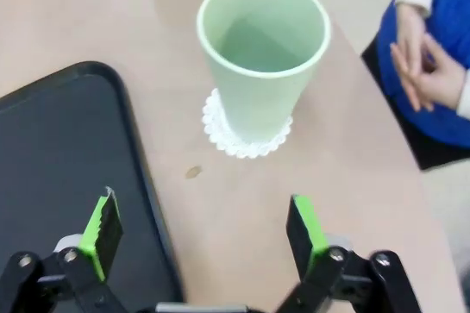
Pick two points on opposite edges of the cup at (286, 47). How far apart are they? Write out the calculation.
Physical size ≈ 8.1 cm
Opposite edges: (212, 73), (330, 33)
Size in pixels = √((330 - 212)² + (73 - 33)²) = 125 px
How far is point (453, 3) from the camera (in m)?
0.297
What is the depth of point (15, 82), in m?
0.397
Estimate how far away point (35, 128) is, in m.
0.357
